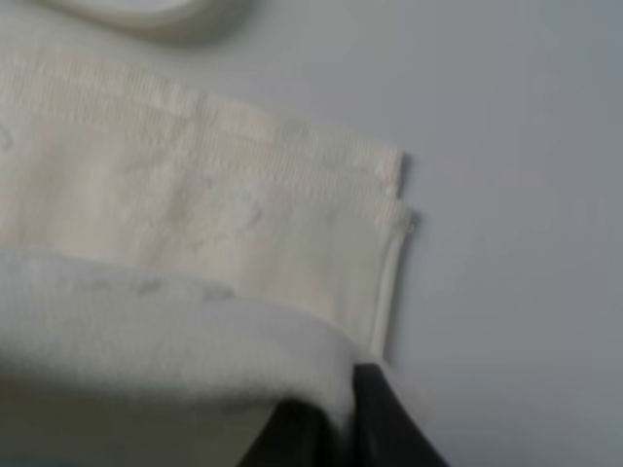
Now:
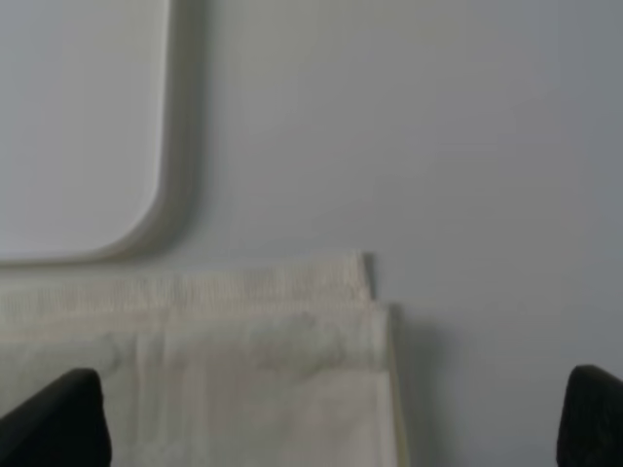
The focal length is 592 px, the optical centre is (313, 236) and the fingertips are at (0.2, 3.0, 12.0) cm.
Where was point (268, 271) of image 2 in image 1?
[301, 127]
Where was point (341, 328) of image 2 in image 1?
[362, 212]
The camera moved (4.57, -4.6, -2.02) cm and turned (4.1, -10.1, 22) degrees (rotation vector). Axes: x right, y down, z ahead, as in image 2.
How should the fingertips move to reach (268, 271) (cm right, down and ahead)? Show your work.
Match in image 1: (301, 127)
Lens distortion: small
With the camera's turn undone = (301, 127) rotated by (-4.1, 10.1, -22) degrees = (371, 161)
Disparity in y = 161 - 271 = -110 px
Pixels from centre = 161 - 236 = -75 px
Depth = (focal length * move down - pixels from centre * move ahead) / disparity = (592 * (-4.6) - (-75) * (-2.02)) / (-110) = (-2723.2 - 151.5) / (-110) = -2874.7 / (-110) = 26.1 cm
Right of the camera = (x - centre x) * depth / focal length = (268 - 313) * 26.1 / 592 = -2.0 cm
Down from the camera = (y - centre y) * depth / focal length = (271 - 236) * 26.1 / 592 = 1.5 cm
Offset = (right, down, depth) - fingertips = (-2.0, 1.5, 26.1) - (0.2, 3.0, 12.0) = (-2.2, -1.5, 14.1) cm
Between the fingers? no
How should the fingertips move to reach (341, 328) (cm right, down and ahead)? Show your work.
Match in image 1: (362, 212)
Lens distortion: small
With the camera's turn undone = (362, 212) rotated by (-4.1, 10.1, -22) degrees = (462, 216)
Disparity in x = 462 - 341 = 121 px
Pixels from centre = 462 - 313 = 149 px
Depth = (focal length * move right - pixels from centre * move ahead) / disparity = (592 * 4.57 - 149 * (-2.02)) / 121 = (2705.44 - (-300.98)) / 121 = 3006.42 / 121 = 24.8 cm
Right of the camera = (x - centre x) * depth / focal length = (341 - 313) * 24.8 / 592 = 1.2 cm
Down from the camera = (y - centre y) * depth / focal length = (328 - 236) * 24.8 / 592 = 3.9 cm
Offset = (right, down, depth) - fingertips = (1.2, 3.9, 24.8) - (0.2, 3.0, 12.0) = (1.0, 0.9, 12.8) cm
Between the fingers? no
